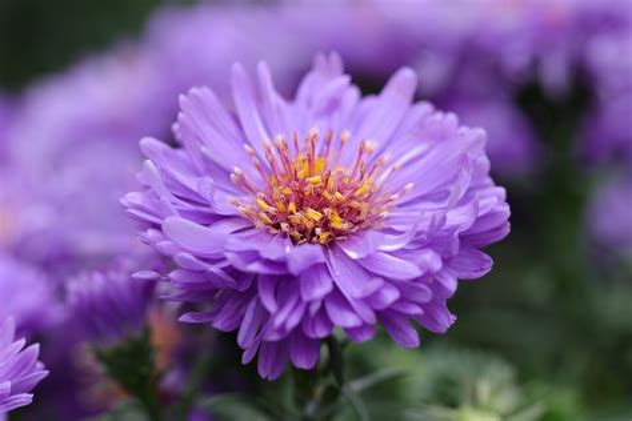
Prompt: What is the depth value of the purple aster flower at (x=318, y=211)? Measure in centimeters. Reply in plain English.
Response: Depth: 15.2 centimetres.

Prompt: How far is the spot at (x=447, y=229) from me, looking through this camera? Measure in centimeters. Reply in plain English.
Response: Looks like 13.8 centimetres.

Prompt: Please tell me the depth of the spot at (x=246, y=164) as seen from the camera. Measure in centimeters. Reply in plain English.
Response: Approximately 15.4 centimetres.

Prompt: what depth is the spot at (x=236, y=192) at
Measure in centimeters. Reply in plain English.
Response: The depth is 15.2 centimetres.

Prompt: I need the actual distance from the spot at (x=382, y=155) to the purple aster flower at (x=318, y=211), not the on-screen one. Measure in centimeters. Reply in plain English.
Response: It's about 1.0 centimetres.

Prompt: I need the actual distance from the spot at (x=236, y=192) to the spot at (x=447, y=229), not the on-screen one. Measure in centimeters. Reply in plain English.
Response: Roughly 2.5 centimetres in a straight line.

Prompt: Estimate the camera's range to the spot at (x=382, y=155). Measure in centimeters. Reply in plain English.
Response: Its depth is about 15.7 centimetres.

